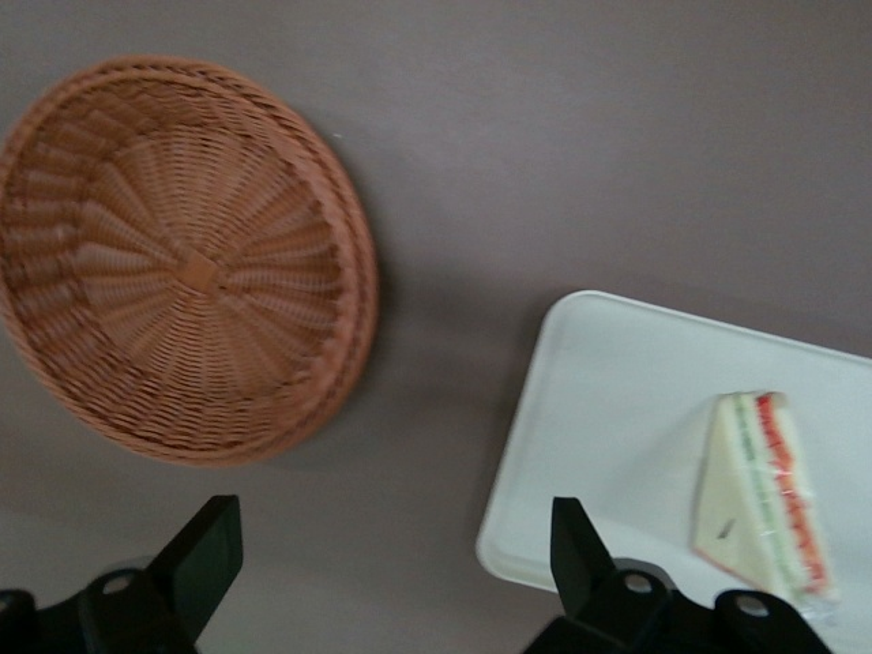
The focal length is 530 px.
jaw tip to the tray at pixel (613, 409) distance - 30.4cm
the wedge at pixel (758, 488) depth value - 37.1cm
side offset the wedge at pixel (758, 488) - 23.8cm to the right
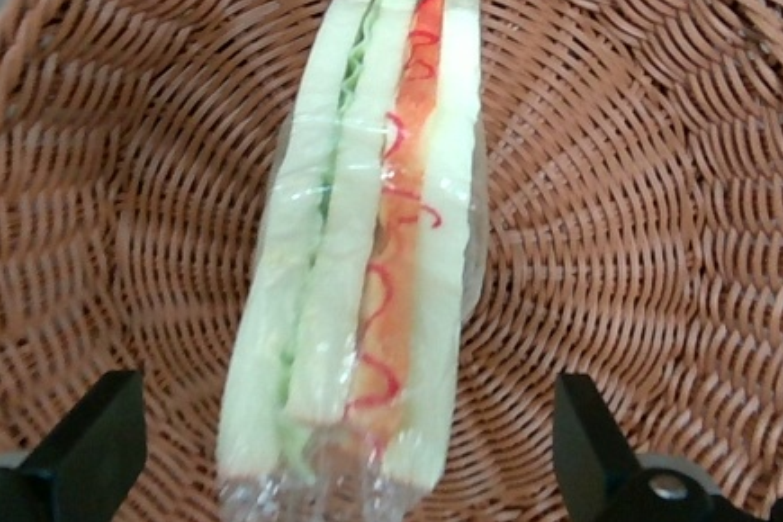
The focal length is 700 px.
jaw tip to the reddish-brown wicker basket at pixel (688, 170) distance - 14.8cm
the sandwich at pixel (368, 260) depth value - 16.1cm
side offset the sandwich at pixel (368, 260) - 0.3cm to the right
